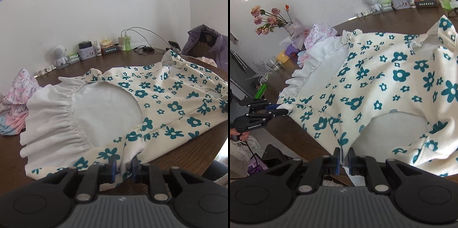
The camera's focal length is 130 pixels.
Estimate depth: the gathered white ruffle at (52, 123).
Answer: 25 centimeters
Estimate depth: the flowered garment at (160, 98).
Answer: 26 centimeters
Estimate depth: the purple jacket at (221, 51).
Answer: 60 centimeters
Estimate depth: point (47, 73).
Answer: 61 centimeters
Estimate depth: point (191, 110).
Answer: 22 centimeters
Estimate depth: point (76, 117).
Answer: 26 centimeters
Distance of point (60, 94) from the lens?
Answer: 32 centimeters
